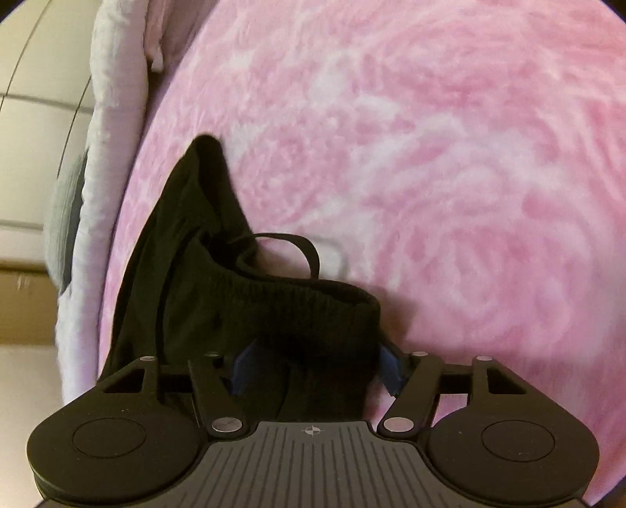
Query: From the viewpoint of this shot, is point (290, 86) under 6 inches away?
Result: No.
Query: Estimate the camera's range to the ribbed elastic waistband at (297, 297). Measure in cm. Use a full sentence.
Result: Measured from the camera, the ribbed elastic waistband at (297, 297) is 13.5 centimetres away.
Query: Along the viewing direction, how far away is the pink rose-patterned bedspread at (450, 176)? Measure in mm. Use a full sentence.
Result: The estimated depth of the pink rose-patterned bedspread at (450, 176) from the camera is 124 millimetres.
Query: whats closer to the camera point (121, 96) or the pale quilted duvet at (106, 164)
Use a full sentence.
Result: Of point (121, 96) and the pale quilted duvet at (106, 164), nearest the camera position is point (121, 96).
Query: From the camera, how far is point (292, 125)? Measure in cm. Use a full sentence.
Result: The distance from the camera to point (292, 125) is 19.7 centimetres.
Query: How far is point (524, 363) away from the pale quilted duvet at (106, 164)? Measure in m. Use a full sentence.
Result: The Euclidean distance from point (524, 363) to the pale quilted duvet at (106, 164) measures 0.722 metres.
